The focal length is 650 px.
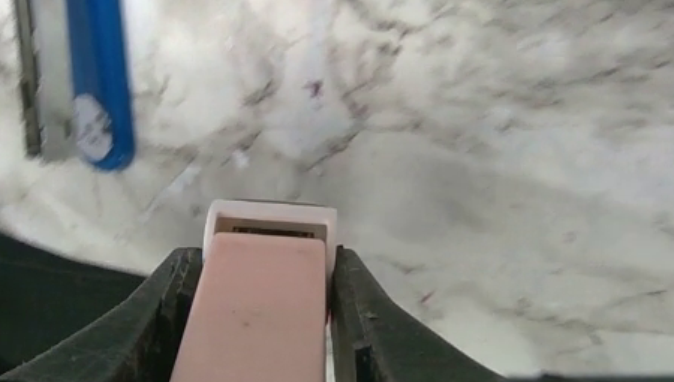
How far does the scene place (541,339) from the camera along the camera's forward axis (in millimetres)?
200

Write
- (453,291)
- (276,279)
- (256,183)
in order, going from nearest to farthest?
1. (276,279)
2. (453,291)
3. (256,183)

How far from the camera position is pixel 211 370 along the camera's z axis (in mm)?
99

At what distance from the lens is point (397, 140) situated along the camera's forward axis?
204 mm

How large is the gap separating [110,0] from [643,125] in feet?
0.63

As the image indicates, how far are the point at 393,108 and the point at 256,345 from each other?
113mm

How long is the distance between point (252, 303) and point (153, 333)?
0.02 meters

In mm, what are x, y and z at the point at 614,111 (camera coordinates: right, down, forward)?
(69, -20, 167)

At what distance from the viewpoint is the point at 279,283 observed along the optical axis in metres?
0.12

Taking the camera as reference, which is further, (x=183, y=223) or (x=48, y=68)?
(x=183, y=223)

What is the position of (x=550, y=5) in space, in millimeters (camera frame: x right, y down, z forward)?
(54, -47, 167)

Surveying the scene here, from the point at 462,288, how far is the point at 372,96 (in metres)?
0.07

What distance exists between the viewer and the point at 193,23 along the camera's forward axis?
0.23 meters

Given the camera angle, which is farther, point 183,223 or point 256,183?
point 183,223

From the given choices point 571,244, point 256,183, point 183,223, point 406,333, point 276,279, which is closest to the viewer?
point 406,333

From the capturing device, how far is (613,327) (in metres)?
0.19

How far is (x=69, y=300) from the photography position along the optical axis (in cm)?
20.2

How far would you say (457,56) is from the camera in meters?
0.18

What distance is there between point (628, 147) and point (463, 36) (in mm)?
52

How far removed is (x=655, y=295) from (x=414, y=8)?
0.10 metres

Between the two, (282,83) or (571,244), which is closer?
(571,244)

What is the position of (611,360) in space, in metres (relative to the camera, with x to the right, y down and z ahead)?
(0.077, 0.048, 0.190)

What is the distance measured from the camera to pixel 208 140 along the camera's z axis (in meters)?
0.25
